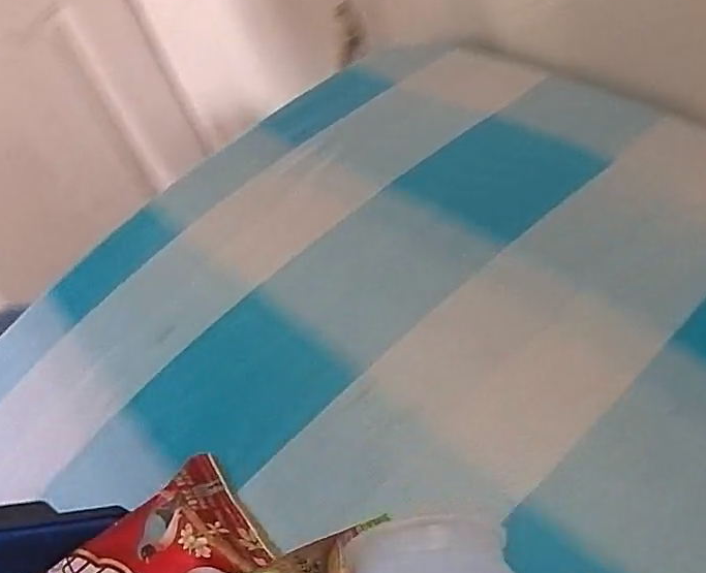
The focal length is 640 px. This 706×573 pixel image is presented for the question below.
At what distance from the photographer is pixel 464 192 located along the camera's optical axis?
8.24 inches

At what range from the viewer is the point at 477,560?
0.311 feet

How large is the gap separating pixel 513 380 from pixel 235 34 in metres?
0.449

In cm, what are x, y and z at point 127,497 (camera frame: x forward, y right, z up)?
(16.6, -6.6, -5.6)

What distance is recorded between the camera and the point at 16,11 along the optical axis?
1.834ft

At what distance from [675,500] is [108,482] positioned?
6.03 inches

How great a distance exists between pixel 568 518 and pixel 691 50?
0.173 m

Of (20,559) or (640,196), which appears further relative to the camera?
(640,196)

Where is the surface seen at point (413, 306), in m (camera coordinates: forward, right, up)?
(0.181, 0.017, -0.006)

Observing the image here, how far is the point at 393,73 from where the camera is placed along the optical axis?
0.937 feet

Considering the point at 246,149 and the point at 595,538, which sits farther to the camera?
the point at 246,149

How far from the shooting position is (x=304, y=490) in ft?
0.493

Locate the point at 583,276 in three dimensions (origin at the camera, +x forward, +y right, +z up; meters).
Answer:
(0.171, 0.064, 0.004)

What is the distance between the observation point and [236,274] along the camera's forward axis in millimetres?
215

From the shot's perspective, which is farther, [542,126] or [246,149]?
[246,149]

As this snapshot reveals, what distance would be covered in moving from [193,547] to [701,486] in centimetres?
11.6

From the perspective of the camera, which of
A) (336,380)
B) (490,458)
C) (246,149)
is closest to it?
(490,458)

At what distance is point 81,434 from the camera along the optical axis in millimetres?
189

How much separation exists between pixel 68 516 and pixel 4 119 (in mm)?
614

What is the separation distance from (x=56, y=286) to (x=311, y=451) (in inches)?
6.21

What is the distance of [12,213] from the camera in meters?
0.657

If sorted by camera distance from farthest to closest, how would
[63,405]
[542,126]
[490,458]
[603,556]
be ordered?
1. [542,126]
2. [63,405]
3. [490,458]
4. [603,556]

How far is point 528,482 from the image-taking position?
5.27 inches
